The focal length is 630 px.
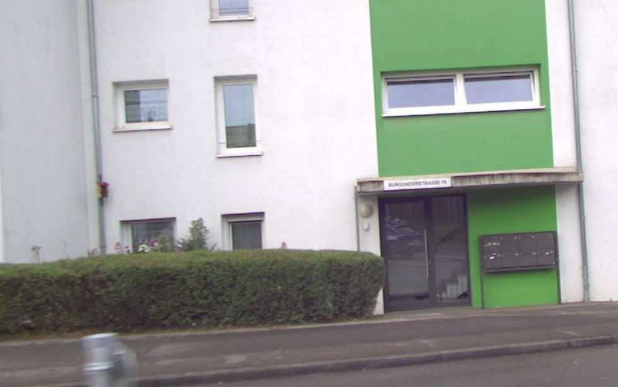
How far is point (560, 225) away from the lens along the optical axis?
41.5ft

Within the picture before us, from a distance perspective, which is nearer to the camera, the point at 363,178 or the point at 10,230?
the point at 10,230

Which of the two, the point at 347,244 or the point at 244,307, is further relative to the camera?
the point at 347,244

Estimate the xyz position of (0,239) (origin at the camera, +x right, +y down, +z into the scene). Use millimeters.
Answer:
(-4810, 703, 10545)

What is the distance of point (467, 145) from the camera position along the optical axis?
12.9m

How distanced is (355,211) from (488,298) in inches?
129

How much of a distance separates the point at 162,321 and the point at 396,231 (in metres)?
7.11

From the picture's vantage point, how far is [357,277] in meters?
10.5

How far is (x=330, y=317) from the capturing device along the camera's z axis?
1061 cm

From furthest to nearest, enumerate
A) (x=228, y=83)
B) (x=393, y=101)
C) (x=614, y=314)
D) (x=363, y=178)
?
(x=393, y=101) > (x=228, y=83) > (x=363, y=178) > (x=614, y=314)

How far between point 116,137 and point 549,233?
9129 millimetres

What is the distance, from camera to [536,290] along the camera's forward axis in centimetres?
1261

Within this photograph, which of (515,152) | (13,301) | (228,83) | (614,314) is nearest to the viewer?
(13,301)

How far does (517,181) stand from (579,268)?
244 centimetres

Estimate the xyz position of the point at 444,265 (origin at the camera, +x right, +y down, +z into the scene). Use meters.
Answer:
(3.41, 1.73, 15.42)

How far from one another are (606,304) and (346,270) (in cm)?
528

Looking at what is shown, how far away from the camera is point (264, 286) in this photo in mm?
10164

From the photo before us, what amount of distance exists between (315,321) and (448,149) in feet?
15.6

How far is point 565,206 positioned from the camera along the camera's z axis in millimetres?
12646

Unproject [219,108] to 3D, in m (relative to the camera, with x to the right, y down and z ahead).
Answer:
(-1.84, -1.71, 13.62)

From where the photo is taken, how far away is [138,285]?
32.1 ft

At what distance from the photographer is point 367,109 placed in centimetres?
1310

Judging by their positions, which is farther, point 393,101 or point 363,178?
point 393,101
